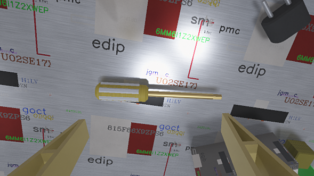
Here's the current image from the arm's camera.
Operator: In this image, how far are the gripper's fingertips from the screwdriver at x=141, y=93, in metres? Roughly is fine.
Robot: Around 0.10 metres to the screwdriver at x=141, y=93.
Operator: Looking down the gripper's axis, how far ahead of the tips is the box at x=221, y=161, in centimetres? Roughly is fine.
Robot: Around 9 centimetres forward.
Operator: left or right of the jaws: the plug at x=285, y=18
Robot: The plug at x=285, y=18? right.
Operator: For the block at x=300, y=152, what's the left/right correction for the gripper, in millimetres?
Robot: Just about 174 millimetres right.
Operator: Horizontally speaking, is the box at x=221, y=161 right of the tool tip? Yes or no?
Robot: yes
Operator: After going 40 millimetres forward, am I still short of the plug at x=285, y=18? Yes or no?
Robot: yes
